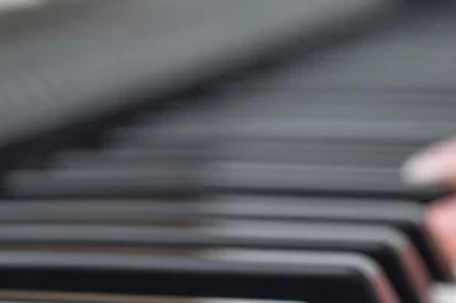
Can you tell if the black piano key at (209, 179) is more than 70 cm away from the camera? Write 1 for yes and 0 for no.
0

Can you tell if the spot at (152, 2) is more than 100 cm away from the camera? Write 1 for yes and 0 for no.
0

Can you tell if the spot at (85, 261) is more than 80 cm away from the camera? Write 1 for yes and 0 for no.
0

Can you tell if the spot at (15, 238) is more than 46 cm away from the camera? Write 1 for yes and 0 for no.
0

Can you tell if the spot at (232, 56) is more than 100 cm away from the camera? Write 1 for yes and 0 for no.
0

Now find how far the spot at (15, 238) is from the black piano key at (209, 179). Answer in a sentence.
Measured point to point, the black piano key at (209, 179) and the spot at (15, 238) are 57 mm apart.

